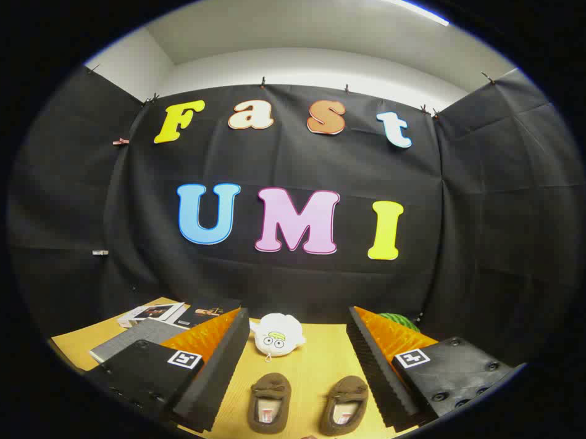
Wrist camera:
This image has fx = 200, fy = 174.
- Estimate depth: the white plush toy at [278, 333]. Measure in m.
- approx. 0.49 m
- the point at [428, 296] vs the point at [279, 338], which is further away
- the point at [428, 296]
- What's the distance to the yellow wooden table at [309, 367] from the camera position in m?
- approx. 0.41 m
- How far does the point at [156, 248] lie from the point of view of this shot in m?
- approx. 0.84 m
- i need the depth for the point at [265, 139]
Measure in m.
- approx. 0.90 m
